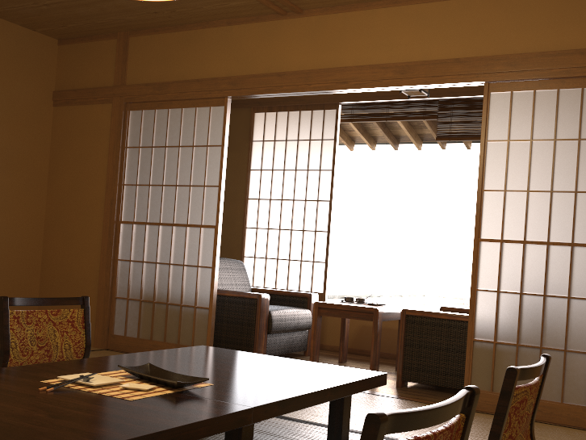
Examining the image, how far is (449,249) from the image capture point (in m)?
12.3

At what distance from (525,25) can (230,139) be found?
3.76 meters

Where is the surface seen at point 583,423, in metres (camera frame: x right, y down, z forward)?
(1.58, 1.11, 3.77)

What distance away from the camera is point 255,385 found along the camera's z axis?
2.53 meters

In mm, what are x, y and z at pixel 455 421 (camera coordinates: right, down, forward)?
(363, 451, 1564)

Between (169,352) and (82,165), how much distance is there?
10.3ft

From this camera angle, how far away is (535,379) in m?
2.26

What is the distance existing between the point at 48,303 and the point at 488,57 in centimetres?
279

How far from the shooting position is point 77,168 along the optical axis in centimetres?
597

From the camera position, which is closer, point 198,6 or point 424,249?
point 198,6

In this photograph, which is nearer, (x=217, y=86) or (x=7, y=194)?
(x=217, y=86)

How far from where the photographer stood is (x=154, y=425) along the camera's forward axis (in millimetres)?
1864

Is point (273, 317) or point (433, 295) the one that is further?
point (433, 295)

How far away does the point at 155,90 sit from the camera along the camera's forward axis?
5569mm

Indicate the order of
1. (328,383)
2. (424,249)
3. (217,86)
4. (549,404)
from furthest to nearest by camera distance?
(424,249) → (217,86) → (549,404) → (328,383)

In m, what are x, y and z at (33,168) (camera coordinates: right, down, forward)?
(-2.12, -0.42, 6.03)

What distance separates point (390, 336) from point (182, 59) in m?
2.87

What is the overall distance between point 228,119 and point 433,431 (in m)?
4.03

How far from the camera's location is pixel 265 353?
5415mm

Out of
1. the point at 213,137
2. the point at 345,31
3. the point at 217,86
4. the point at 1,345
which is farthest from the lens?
the point at 213,137

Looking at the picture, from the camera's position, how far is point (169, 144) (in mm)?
9281

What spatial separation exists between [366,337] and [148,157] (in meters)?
4.35

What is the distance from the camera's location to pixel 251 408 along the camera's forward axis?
7.05 feet
